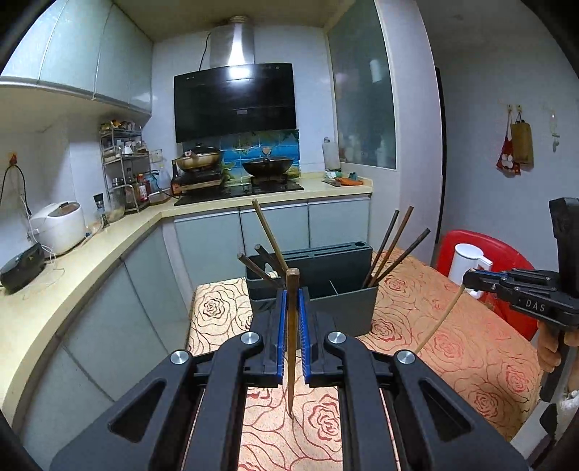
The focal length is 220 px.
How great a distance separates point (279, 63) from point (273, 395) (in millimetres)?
1742

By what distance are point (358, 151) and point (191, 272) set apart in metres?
1.278

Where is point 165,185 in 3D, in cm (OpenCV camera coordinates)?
(-89.5, -39.7, 140.9)

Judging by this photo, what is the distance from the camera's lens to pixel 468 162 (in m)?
1.546

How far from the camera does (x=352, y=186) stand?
1.262 meters

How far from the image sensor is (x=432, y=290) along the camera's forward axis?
0.476 meters

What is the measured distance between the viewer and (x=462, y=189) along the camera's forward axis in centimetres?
170.8

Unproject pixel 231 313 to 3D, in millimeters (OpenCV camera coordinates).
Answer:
(-130, 165, 471)

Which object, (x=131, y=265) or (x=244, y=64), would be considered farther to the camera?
(x=244, y=64)

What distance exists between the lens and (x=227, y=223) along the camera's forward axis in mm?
1143

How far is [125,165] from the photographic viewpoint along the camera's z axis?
1.068 m

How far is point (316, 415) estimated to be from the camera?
24.5 cm

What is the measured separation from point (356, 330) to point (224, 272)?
1004 millimetres

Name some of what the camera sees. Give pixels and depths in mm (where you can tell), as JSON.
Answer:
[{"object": "rose-patterned table", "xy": [452, 344], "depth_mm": 309}, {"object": "brown chopstick", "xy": [291, 344]}, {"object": "dark grey utensil holder", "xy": [326, 290], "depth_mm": 377}, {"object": "rice cooker", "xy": [60, 226]}, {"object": "kitchen counter", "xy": [91, 253]}]

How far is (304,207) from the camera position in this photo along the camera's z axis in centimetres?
118.8

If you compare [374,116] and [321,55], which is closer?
[374,116]

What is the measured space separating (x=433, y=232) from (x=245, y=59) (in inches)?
66.08
